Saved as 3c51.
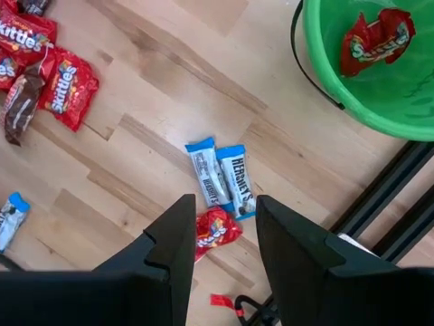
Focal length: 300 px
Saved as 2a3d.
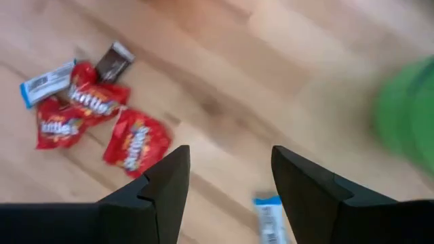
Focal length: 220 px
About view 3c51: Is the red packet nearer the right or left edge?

Right

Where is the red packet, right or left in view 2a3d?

Left

